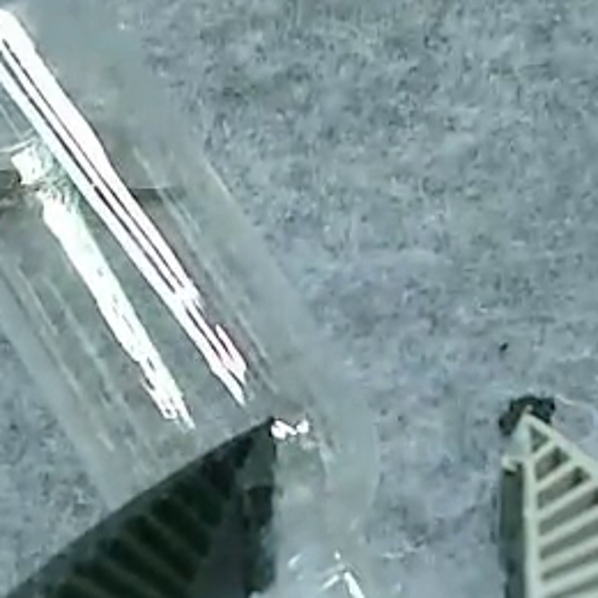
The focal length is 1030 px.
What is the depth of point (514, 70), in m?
0.18
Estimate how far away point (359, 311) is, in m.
0.18
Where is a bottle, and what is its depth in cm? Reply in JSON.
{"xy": [150, 311], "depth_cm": 18.6}
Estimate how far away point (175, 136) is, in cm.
19.2
